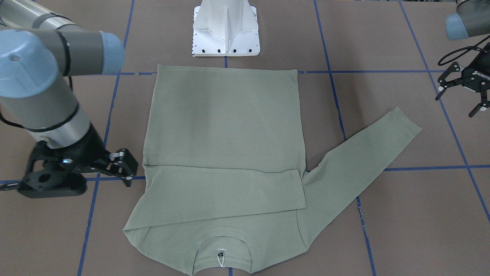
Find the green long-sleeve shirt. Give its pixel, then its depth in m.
(229, 190), 0.808 m
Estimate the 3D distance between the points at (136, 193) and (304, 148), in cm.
54.9
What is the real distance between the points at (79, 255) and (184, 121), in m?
0.48
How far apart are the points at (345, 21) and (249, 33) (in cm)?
42.5
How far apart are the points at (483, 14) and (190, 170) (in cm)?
90.3
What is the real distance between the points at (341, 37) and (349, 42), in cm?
4.3
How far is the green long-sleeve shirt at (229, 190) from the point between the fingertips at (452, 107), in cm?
67.4
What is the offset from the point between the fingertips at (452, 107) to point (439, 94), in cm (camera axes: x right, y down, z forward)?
-3.8, -3.5, -0.2
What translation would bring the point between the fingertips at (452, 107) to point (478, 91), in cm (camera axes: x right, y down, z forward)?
2.4, -3.4, -5.4
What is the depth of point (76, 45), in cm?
42.9
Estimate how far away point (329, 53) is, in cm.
106.5
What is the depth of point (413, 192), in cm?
83.9
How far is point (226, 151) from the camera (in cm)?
86.2
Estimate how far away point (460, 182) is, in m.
0.86
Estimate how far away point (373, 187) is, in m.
0.84
